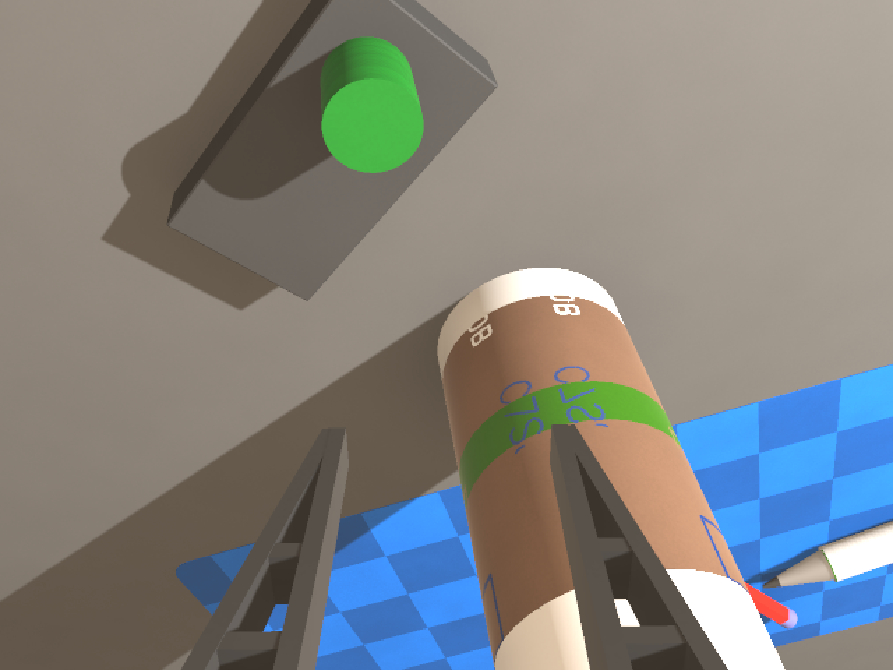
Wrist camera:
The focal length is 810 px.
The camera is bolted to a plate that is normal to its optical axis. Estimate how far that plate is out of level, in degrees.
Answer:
approximately 41 degrees
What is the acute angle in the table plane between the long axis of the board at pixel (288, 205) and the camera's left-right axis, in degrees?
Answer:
approximately 49 degrees
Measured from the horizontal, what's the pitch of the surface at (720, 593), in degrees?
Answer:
approximately 90 degrees
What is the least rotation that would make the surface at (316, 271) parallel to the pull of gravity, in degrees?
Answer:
approximately 90 degrees
